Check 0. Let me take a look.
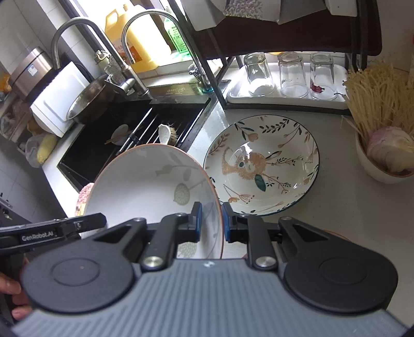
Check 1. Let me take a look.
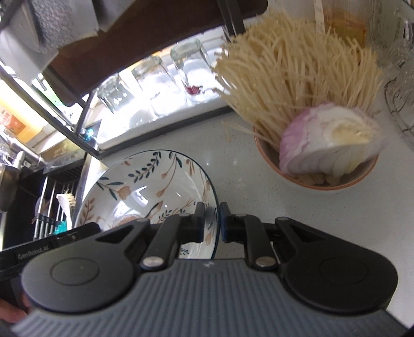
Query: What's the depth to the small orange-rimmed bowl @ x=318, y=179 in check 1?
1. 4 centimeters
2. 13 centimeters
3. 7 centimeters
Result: 2
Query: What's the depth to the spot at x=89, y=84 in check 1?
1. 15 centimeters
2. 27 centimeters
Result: 2
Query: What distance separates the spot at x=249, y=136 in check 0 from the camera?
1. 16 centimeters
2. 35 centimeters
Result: 2
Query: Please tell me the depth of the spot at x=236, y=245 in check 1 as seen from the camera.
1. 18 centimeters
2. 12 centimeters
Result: 1
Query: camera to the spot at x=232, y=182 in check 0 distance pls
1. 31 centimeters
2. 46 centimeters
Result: 1
